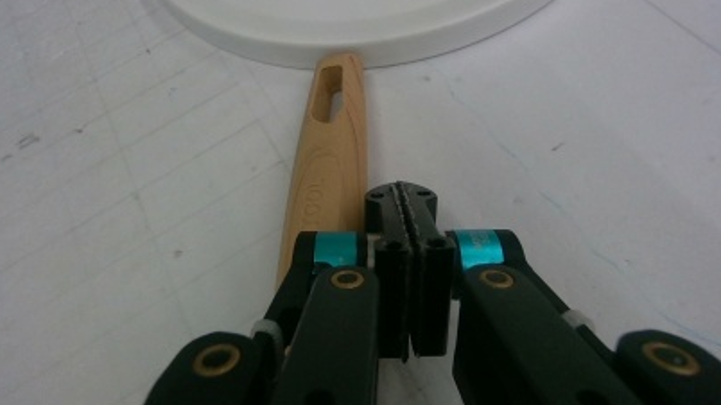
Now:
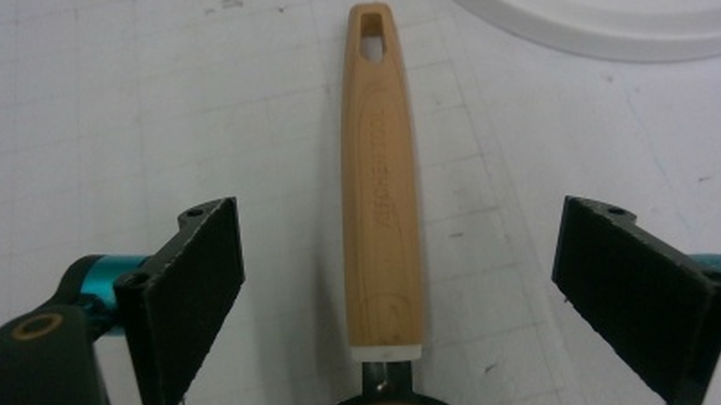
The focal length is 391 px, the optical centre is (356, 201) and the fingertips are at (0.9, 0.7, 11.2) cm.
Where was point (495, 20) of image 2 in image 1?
[294, 63]
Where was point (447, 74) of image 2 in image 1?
[257, 135]
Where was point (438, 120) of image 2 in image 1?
[258, 186]
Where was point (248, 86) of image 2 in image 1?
[53, 223]
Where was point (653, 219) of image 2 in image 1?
[519, 209]
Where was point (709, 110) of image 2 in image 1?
[537, 74]
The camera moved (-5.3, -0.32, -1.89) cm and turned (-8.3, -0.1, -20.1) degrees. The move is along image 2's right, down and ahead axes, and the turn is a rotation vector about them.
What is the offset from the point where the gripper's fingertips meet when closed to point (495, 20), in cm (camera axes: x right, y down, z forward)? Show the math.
Same point in image 1: (294, 63)
Lens distortion: small
Corrected for the turn = (294, 63) rotated by (8.3, 0.1, 20.1) degrees = (355, -18)
Parallax in x = 355 - 495 = -140 px
Pixels from centre = 355 - 356 = -1 px
Depth = (focal length * move right - pixels from centre * move ahead) / parallax = (391 * (-5.3) - (-1) * (-1.89)) / (-140) = (-2072.3 - 1.89) / (-140) = -2074.19 / (-140) = 14.8 cm
Right of the camera = (x - centre x) * depth / focal length = (495 - 356) * 14.8 / 391 = 5.3 cm
Down from the camera = (y - centre y) * depth / focal length = (20 - 201) * 14.8 / 391 = -6.9 cm
From the fingertips = (right, down, depth) - fingertips = (5.3, -6.9, 14.8) - (0.9, 0.7, 11.2) = (4.4, -7.6, 3.6) cm
Is that point where the fingertips would close? no
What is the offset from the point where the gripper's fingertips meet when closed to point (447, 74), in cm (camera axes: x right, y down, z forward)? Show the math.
Same point in image 1: (257, 135)
Lens distortion: small
Corrected for the turn = (257, 135) rotated by (8.3, 0.1, 20.1) degrees = (294, 44)
Parallax in x = 294 - 447 = -153 px
Pixels from centre = 294 - 356 = -62 px
Depth = (focal length * move right - pixels from centre * move ahead) / parallax = (391 * (-5.3) - (-62) * (-1.89)) / (-153) = (-2072.3 - 117.18) / (-153) = -2189.48 / (-153) = 14.3 cm
Right of the camera = (x - centre x) * depth / focal length = (447 - 356) * 14.3 / 391 = 3.3 cm
Down from the camera = (y - centre y) * depth / focal length = (74 - 201) * 14.3 / 391 = -4.6 cm
From the fingertips = (right, down, depth) - fingertips = (3.3, -4.6, 14.3) - (0.9, 0.7, 11.2) = (2.4, -5.3, 3.1) cm
Is that point where the fingertips would close? no
